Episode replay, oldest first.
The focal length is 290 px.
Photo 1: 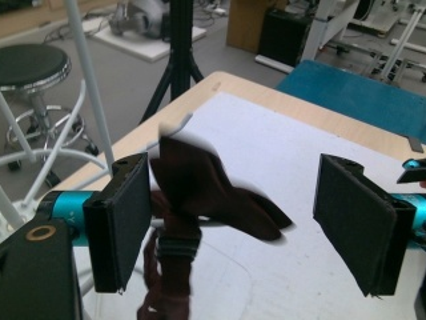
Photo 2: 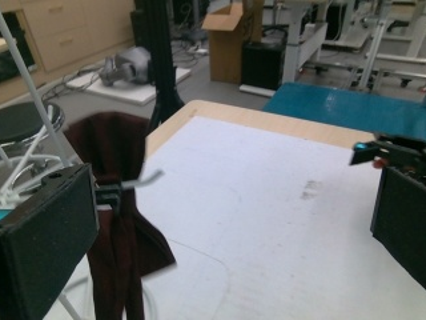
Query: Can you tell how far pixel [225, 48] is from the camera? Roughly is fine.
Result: 7 feet
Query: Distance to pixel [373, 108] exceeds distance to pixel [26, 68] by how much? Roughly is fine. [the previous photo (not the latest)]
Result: 2 feet
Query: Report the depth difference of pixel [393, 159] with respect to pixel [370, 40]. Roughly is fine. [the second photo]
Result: -10 feet
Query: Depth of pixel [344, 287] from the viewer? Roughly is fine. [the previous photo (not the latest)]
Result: 1 foot
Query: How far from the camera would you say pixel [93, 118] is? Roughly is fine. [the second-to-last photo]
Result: 5 feet
